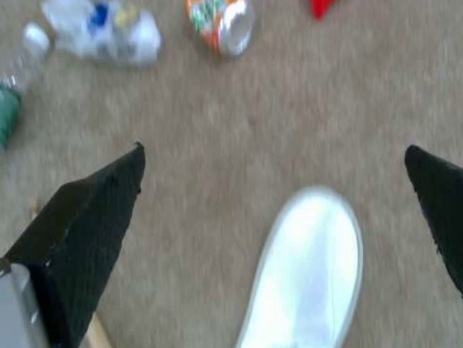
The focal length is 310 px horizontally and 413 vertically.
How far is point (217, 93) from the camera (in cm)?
44.0
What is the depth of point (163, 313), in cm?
36.4
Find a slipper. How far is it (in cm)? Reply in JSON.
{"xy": [305, 292], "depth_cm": 32.8}
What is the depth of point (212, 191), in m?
0.40
